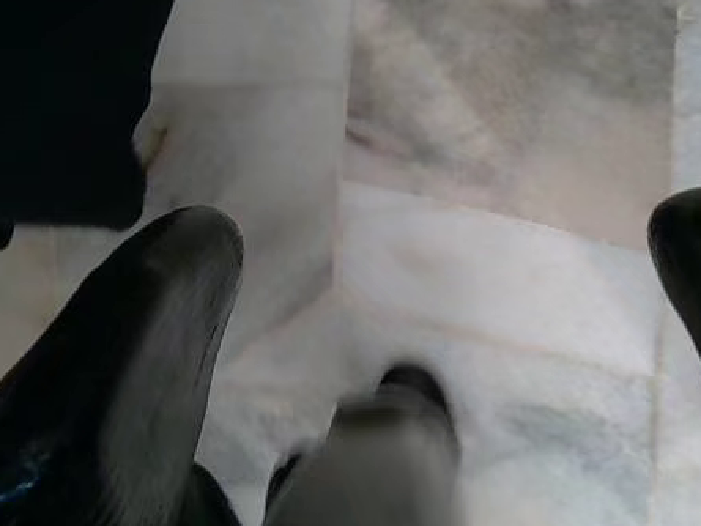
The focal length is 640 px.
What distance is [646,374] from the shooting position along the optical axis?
58.7cm

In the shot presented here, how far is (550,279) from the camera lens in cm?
59.2

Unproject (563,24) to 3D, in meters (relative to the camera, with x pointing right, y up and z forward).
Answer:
(0.201, 0.226, 0.588)

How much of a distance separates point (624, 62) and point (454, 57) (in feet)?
0.514

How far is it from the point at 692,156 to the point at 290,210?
1.228 ft

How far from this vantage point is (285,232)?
61.7cm

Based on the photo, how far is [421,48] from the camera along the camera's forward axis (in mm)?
603

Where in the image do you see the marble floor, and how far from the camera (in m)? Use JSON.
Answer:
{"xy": [515, 52], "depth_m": 0.593}

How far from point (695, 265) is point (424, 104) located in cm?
53.4

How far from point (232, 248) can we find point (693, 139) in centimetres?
58.9

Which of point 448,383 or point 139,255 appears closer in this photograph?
point 139,255

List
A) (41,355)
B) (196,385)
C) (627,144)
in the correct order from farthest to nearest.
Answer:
(627,144)
(196,385)
(41,355)

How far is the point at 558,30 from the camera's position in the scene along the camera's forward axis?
58.9 cm

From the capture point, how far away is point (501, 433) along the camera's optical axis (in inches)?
23.50

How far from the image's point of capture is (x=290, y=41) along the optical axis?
0.617 metres

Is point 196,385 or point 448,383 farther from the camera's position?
point 448,383

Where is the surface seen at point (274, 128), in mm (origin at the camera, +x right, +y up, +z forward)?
(-74, 133, 618)

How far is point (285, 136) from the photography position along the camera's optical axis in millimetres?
617
